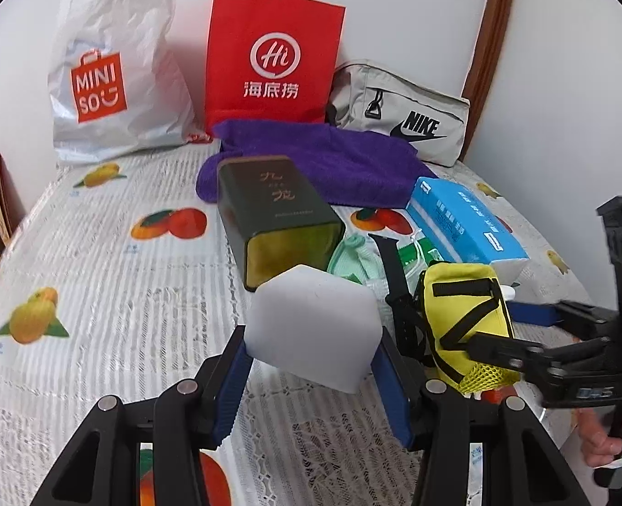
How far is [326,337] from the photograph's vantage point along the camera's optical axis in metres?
0.100

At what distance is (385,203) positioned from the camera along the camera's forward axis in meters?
0.357

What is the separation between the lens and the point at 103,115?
0.279m

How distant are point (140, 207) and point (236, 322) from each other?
7.57 inches

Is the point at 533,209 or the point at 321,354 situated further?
the point at 533,209

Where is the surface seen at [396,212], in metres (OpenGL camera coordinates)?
(0.115, 0.055, -0.365)

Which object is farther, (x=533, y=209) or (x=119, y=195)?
(x=533, y=209)

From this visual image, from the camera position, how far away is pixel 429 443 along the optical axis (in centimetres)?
5.9

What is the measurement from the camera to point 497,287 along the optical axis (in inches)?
7.52

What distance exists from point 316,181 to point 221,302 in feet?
0.586

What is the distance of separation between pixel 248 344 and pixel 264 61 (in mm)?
460

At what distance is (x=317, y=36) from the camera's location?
1.247ft

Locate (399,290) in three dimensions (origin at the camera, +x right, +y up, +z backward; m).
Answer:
(0.069, -0.029, -0.211)

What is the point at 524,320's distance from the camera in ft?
0.612

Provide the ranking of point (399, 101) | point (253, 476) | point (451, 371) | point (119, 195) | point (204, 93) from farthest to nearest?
point (399, 101) → point (204, 93) → point (119, 195) → point (451, 371) → point (253, 476)

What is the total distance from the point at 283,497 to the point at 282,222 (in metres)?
0.181

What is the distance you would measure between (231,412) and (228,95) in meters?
0.481

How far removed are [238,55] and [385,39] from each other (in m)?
0.381

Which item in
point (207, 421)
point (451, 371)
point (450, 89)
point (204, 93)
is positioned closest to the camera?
point (207, 421)

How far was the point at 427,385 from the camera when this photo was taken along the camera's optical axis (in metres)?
0.073

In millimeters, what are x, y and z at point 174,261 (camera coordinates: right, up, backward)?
(-122, -7, -231)

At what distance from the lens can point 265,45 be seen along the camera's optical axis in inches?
14.49

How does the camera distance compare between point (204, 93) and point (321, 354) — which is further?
point (204, 93)
